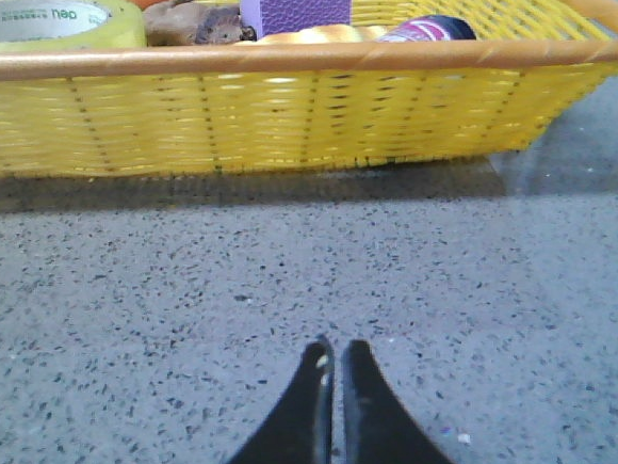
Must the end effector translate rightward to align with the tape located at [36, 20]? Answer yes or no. no
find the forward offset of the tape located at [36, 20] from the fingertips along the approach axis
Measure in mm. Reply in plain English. The axial distance from the jaws to the tape located at [36, 20] is 221 mm.
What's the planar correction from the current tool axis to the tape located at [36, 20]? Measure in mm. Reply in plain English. The in-plane displacement from the gripper axis to the tape located at [36, 20] amounts to 163 mm left and 80 mm up.
